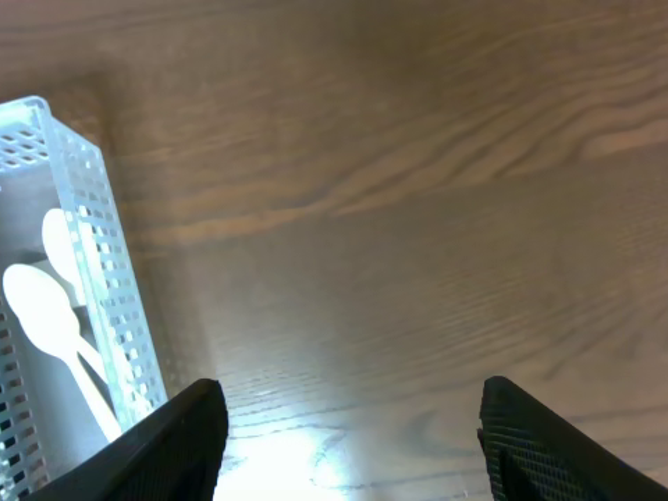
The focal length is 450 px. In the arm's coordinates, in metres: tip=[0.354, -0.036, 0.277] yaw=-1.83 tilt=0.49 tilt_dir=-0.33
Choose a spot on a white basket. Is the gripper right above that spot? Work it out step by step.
White basket: pixel (2, 166)
Spot straight below the gripper: (333, 310)
Gap right in the image ≈ -0.267 m
Gap up in the image ≈ 0.115 m
Image right, in the arm's axes = (cos(yaw), sin(yaw)) = (cos(-1.83), sin(-1.83)) = (-0.256, -0.967)
Image up, in the arm's axes = (-sin(yaw), cos(yaw)) = (0.967, -0.256)
Move = gap right · image right + gap up · image up = -0.267 · (-0.256, -0.967) + 0.115 · (0.967, -0.256) = (0.180, 0.229) m
Goal = tip + move = (0.354, -0.036) + (0.180, 0.229) = (0.534, 0.193) m
Length of the move = √(0.180² + 0.229²) = 0.291 m
Lined up (within 0.02 m)? 0.291 ≥ 0.02, so no
